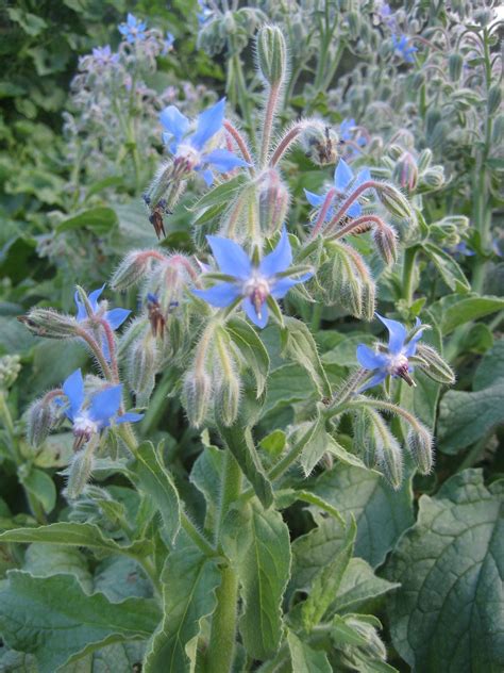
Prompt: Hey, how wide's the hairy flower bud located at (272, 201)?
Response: That'd be about 0.6cm.

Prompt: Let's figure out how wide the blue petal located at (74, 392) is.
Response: It's about 0.5cm across.

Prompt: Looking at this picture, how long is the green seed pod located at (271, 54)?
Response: Approximately 1.5cm.

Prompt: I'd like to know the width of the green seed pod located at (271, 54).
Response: Looks like 0.7cm.

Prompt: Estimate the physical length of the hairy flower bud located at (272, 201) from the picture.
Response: Around 1.5cm long.

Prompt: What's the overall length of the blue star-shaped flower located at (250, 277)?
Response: 2.6cm end to end.

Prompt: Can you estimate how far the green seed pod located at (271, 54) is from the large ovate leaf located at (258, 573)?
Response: Straight line: 13.0cm.

